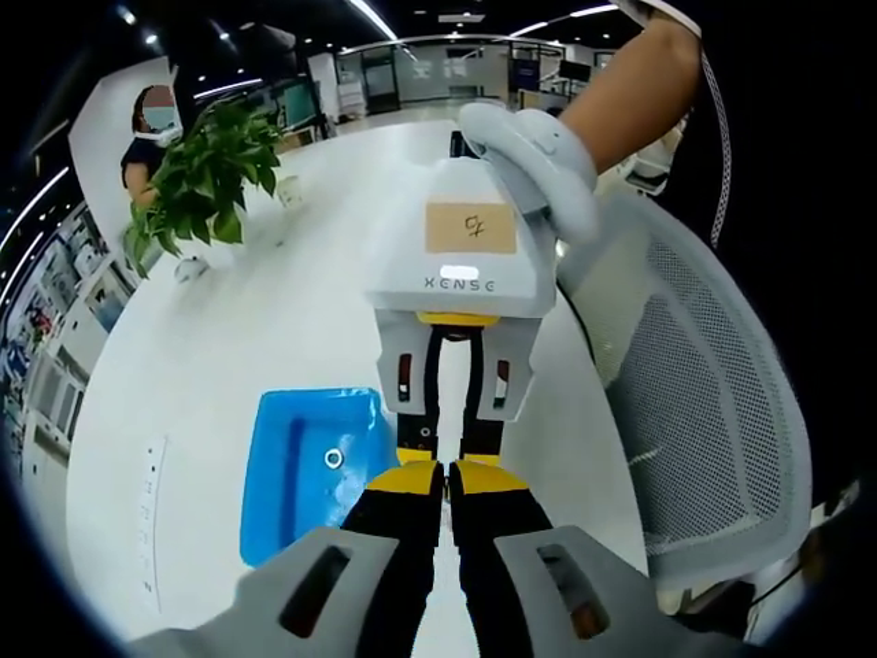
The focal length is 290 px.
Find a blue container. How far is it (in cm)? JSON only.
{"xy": [324, 442], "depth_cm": 25.3}
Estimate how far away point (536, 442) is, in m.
0.244
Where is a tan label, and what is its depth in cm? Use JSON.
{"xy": [458, 226], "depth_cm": 7.9}
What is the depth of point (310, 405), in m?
0.242
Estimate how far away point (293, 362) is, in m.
0.320
